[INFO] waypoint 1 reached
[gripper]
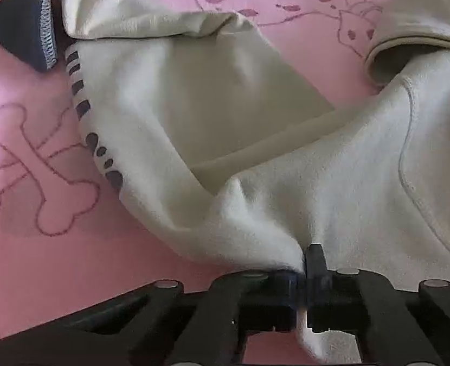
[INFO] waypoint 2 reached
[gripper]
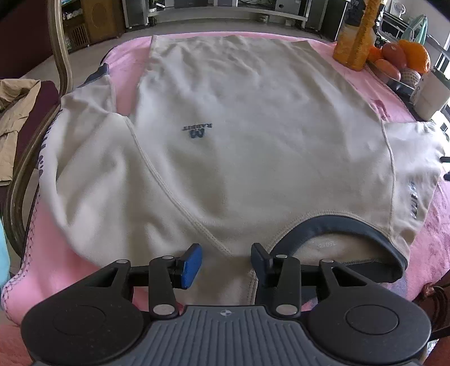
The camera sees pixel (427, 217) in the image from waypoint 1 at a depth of 17 centimeters.
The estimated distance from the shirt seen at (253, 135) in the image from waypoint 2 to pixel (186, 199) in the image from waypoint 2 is 10 centimeters.
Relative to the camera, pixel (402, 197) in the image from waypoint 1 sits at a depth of 17 centimeters.
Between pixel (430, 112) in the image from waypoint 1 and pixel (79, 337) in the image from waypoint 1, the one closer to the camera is pixel (79, 337) in the image from waypoint 1.
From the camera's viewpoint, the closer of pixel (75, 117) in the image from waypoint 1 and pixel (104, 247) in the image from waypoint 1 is pixel (104, 247) in the image from waypoint 1.
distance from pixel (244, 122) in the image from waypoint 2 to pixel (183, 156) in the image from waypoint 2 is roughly 8 centimeters
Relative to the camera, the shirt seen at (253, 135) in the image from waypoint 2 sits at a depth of 22 centimeters.
